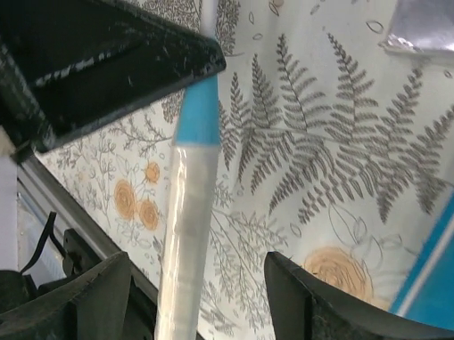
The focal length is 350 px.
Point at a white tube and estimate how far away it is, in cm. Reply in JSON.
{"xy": [193, 162], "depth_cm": 15.7}
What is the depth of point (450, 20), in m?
0.138
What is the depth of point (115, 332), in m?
0.129
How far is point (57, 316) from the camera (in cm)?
8.2
